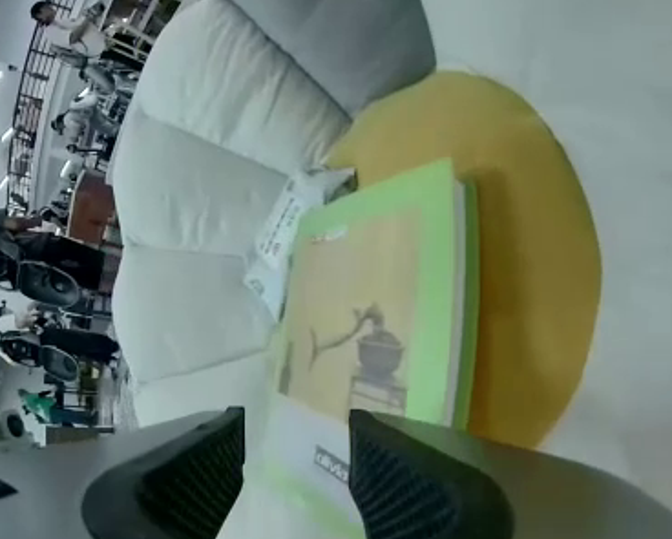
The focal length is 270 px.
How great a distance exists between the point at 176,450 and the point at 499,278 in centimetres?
17.6

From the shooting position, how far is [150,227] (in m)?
0.398

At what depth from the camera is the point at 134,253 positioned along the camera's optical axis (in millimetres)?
414

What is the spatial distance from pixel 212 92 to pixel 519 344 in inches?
17.65

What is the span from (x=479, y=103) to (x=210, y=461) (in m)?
0.283

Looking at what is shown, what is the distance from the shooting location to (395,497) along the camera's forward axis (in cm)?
7.2

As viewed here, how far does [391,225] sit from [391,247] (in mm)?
15

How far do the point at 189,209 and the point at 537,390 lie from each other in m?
0.452

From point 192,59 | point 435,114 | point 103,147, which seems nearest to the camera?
point 435,114

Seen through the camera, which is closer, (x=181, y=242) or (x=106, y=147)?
(x=181, y=242)

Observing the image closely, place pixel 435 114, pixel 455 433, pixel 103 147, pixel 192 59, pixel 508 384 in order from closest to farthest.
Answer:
pixel 455 433 < pixel 508 384 < pixel 435 114 < pixel 192 59 < pixel 103 147

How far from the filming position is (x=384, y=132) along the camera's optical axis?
0.941 ft

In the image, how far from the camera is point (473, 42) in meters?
0.197

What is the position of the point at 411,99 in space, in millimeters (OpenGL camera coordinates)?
(84, 178, -268)

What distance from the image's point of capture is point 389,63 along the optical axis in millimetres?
275

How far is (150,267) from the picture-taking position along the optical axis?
1.313 feet

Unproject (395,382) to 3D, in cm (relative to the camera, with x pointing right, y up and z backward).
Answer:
(3.4, -6.2, -14.7)

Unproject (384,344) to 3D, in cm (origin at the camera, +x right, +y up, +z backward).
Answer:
(2.9, -4.4, -15.9)

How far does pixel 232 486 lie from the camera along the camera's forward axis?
81 millimetres

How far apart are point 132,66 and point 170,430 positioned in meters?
3.253

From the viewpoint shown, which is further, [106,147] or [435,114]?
[106,147]

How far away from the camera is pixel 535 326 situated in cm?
13.5

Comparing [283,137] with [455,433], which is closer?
[455,433]
